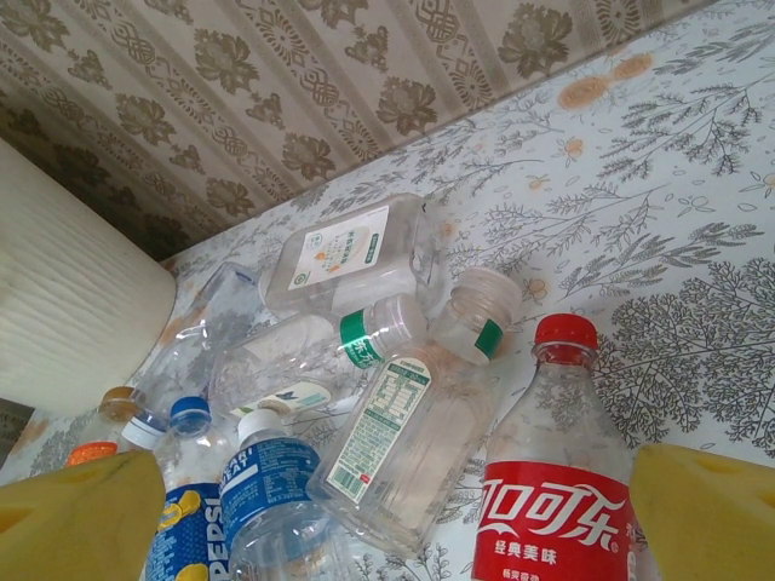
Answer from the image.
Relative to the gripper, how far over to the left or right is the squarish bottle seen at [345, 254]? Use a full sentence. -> Lining my fingers up with the squarish bottle seen at [345, 254] takes a sideways move of 34 mm to the left.
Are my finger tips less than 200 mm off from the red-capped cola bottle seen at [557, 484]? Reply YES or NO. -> YES.
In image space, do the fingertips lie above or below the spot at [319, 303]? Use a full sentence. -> In the picture, the fingertips are below the spot at [319, 303].
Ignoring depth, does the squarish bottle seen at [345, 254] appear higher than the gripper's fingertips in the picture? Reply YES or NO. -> YES.
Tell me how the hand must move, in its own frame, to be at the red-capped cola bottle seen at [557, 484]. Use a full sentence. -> Shift 63 mm to the right, 71 mm down and 61 mm forward.
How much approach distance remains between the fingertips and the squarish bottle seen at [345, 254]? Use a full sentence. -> The squarish bottle seen at [345, 254] lies ahead of the gripper tips, along the gripper axis, by 270 mm.
